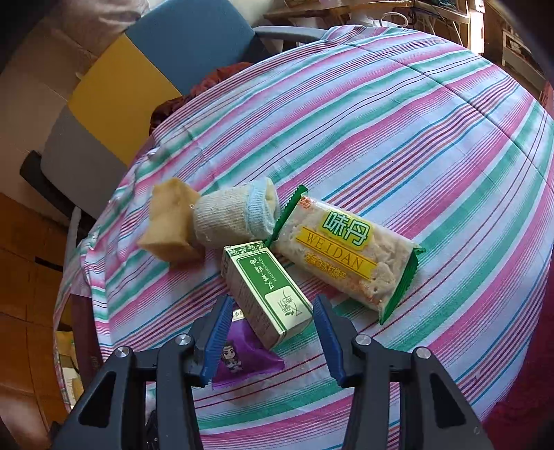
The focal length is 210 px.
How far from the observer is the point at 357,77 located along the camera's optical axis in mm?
208

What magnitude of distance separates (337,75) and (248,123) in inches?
5.92

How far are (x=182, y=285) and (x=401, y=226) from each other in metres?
0.210

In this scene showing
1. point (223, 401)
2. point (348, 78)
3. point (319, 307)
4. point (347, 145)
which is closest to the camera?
point (319, 307)

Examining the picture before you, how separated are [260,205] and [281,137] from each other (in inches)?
4.48

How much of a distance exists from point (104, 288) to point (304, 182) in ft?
1.200

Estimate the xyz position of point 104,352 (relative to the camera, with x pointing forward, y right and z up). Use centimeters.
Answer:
(21.4, -25.4, -16.7)

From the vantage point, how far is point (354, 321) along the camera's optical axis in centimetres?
13.1

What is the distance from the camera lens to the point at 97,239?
0.337 meters

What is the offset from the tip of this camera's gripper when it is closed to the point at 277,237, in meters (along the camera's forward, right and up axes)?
(0.037, 0.003, 0.040)

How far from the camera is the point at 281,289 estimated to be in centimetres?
13.2

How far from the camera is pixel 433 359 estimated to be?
55 millimetres

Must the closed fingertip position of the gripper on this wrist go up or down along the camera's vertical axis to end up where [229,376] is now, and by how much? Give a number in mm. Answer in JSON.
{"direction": "down", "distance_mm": 59}

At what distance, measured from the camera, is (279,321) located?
0.117 meters

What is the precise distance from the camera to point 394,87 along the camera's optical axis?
180 millimetres

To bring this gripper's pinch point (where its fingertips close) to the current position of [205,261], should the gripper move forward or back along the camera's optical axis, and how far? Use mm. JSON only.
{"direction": "forward", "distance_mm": 74}

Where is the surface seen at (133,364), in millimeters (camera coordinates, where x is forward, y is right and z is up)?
(61, -55, -49)

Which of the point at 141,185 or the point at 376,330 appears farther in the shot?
the point at 141,185

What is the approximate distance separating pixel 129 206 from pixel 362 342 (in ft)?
1.183

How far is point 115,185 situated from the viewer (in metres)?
0.763

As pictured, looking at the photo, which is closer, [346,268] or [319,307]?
[319,307]

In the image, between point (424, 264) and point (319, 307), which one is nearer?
point (319, 307)

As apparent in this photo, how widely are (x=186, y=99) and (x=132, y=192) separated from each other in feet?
1.013

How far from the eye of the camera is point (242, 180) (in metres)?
0.221

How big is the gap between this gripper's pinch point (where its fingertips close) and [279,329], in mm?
20

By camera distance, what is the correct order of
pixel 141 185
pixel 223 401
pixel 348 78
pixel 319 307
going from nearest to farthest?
pixel 319 307
pixel 223 401
pixel 348 78
pixel 141 185

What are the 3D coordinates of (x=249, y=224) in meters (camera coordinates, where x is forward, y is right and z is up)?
(0.154, -0.016, 0.013)
